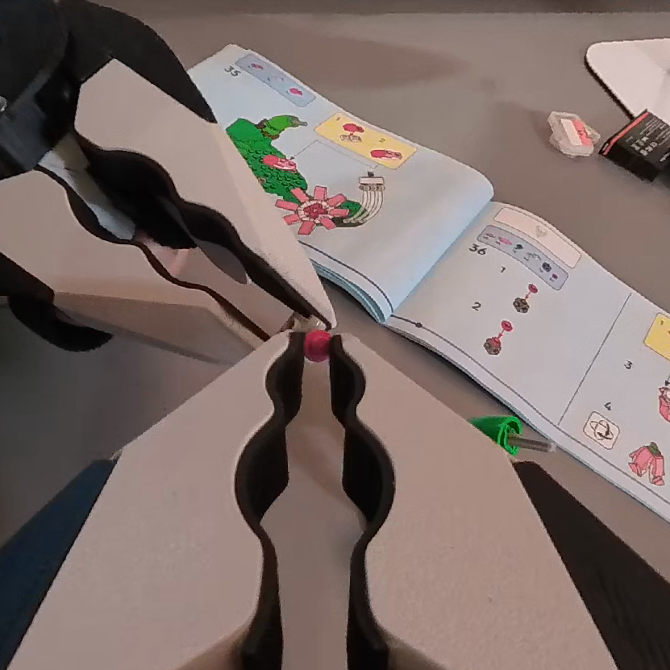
Distance from the open instruction booklet at x=508, y=293 to the table at x=508, y=59 in millimeters?

241

How far off is pixel x=20, y=79 from pixel x=146, y=414 in millimeters?

136

What's the camera's distance to the table at x=508, y=59 in millimeters?

508

Give me the depth of pixel x=20, y=79. Answer in millimeters.

191

The open instruction booklet at x=508, y=293 and pixel x=470, y=603: which of them is farther from the lens?

open instruction booklet at x=508, y=293

Need to know the nearer one: pixel x=183, y=499 or pixel x=487, y=287.

pixel x=183, y=499

how far is it pixel x=487, y=287 to pixel x=470, y=603
Answer in millimeters.

291

Does pixel x=146, y=414 fall at a range of less than 430 mm from the camera? (yes/no)

Yes

